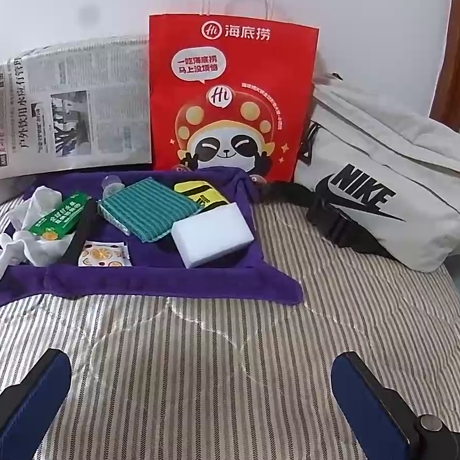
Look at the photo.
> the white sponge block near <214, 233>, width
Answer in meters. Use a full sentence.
A gripper closing on the white sponge block near <214, 233> needs an opening of about 0.054 meters.
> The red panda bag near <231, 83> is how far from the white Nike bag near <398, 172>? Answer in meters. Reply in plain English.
Straight-line distance, the white Nike bag near <398, 172> to the red panda bag near <231, 83>: 0.261 meters.
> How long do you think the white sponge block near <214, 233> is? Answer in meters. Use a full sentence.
The object referred to as the white sponge block near <214, 233> is roughly 0.084 meters long.
